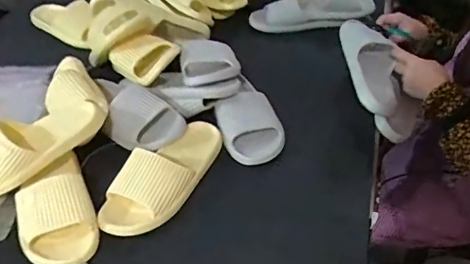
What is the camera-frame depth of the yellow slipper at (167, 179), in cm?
78.5
